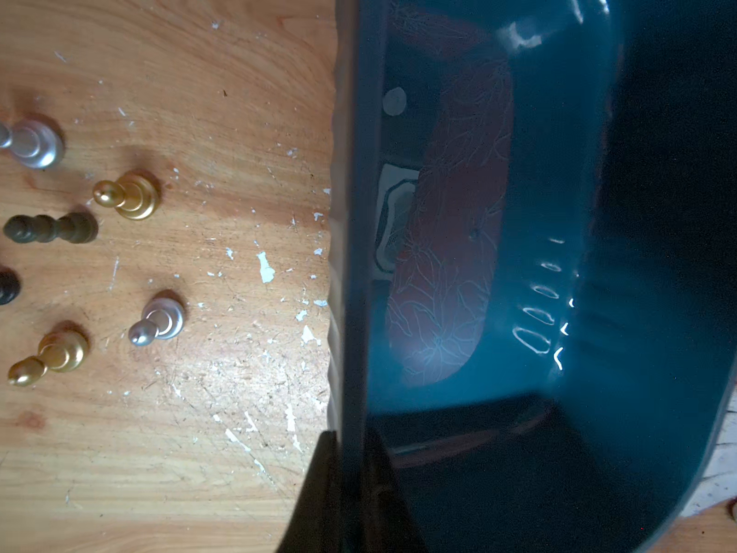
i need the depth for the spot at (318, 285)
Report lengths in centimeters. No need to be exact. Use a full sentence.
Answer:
Measured from the camera, the spot at (318, 285) is 22cm away.
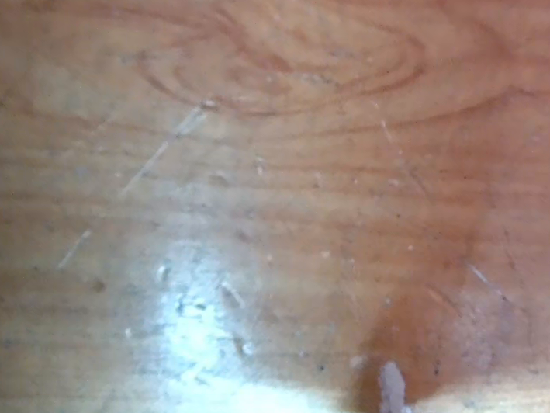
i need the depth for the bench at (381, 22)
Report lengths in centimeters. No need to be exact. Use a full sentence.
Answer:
Measured from the camera, the bench at (381, 22) is 8cm away.
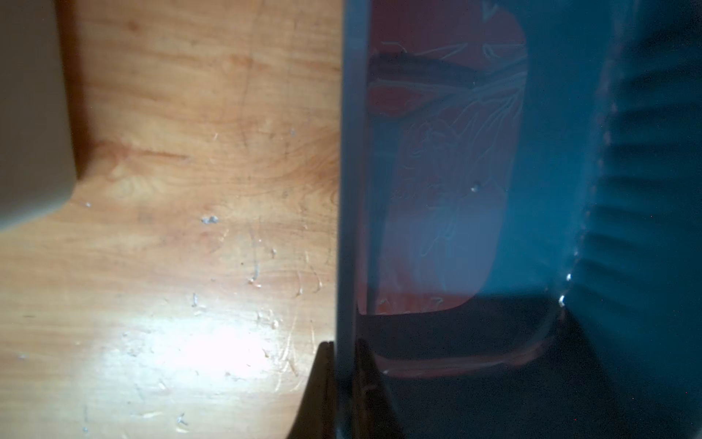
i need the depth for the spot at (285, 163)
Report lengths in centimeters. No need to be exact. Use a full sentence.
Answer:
Measured from the camera, the spot at (285, 163) is 12cm away.
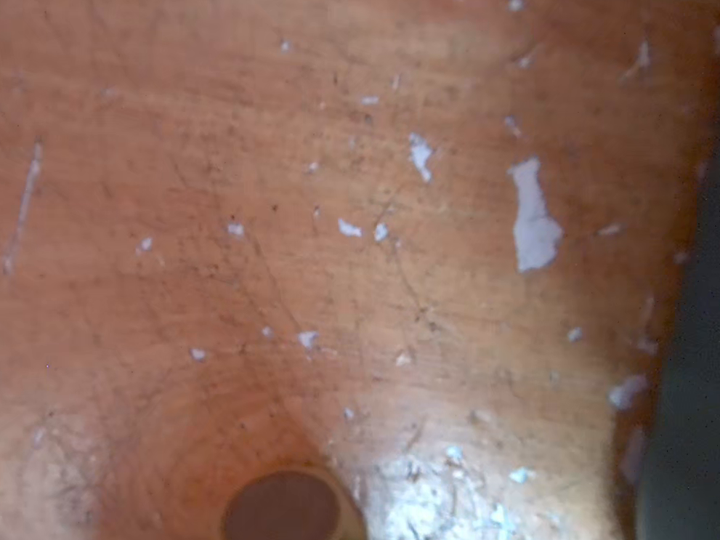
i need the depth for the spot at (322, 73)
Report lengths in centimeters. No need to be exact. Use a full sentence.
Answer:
Measured from the camera, the spot at (322, 73) is 9cm away.
